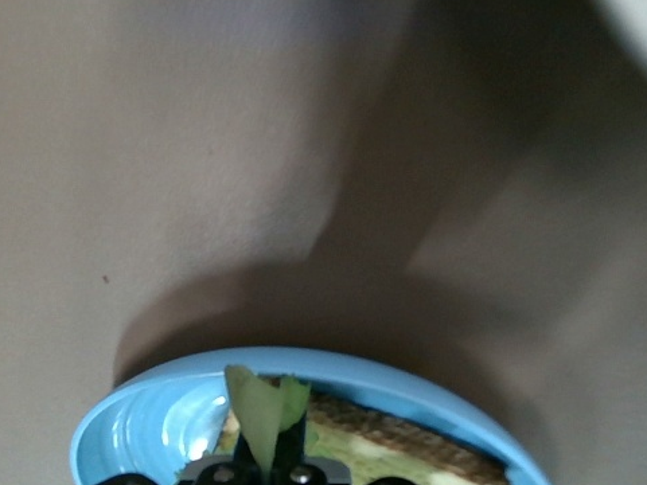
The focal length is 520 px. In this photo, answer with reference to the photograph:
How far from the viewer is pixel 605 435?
0.190m

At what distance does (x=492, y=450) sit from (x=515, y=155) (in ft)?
0.330

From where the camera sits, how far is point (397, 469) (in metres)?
0.176

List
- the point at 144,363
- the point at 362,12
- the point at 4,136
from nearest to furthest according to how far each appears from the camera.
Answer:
1. the point at 362,12
2. the point at 4,136
3. the point at 144,363

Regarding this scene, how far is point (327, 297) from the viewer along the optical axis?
17.0 cm

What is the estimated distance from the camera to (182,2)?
0.121 m

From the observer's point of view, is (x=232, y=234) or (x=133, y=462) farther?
(x=133, y=462)

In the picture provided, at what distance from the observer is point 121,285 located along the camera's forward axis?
18.0cm

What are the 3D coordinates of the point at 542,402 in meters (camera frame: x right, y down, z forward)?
(0.078, 0.057, 0.184)

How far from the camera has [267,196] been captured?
15.0cm

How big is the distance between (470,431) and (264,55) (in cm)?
13.0

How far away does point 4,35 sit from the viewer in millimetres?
132

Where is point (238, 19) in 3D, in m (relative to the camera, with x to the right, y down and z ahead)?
(-0.020, -0.052, 0.121)

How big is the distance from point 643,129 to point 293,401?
4.36 inches

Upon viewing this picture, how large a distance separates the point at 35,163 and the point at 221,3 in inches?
3.08

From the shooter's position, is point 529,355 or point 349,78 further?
point 529,355

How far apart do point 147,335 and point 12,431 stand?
122 millimetres

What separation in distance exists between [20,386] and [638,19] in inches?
10.08

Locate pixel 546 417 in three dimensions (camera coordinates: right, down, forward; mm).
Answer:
(81, 64, 189)

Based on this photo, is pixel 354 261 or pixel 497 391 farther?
pixel 497 391

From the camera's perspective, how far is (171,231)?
162mm

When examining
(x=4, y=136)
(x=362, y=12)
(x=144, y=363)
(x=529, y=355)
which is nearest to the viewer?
(x=362, y=12)

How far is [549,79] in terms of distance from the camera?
11.8cm
